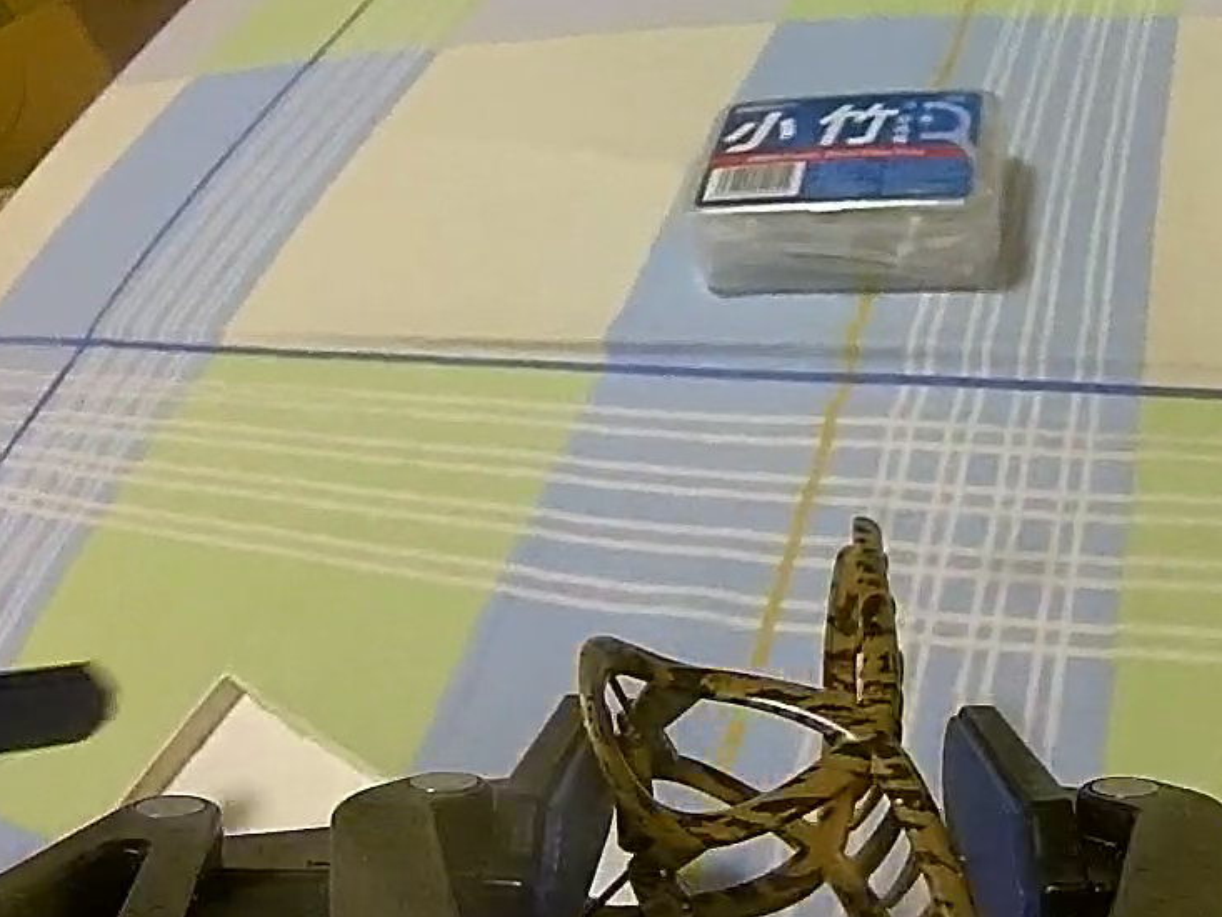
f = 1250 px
What length does the small blue-labelled packet have? Answer in cm.
8.3
How far from the camera would you say the small blue-labelled packet is? Answer in cm.
32.0
